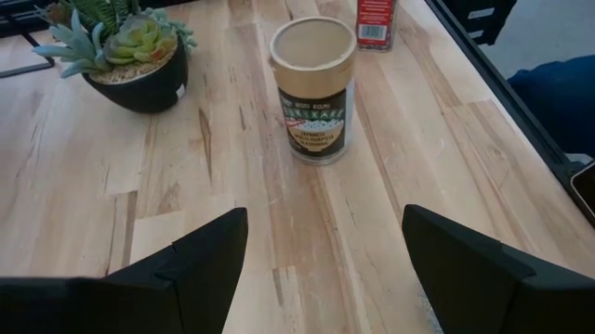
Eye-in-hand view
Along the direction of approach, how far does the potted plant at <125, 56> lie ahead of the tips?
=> around 19.6 cm
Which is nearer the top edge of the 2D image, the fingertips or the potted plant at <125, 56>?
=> the potted plant at <125, 56>
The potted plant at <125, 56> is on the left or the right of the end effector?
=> left
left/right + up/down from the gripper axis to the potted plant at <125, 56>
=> left: 17.1 cm, then up: 6.1 cm
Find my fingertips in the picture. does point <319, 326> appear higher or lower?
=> lower
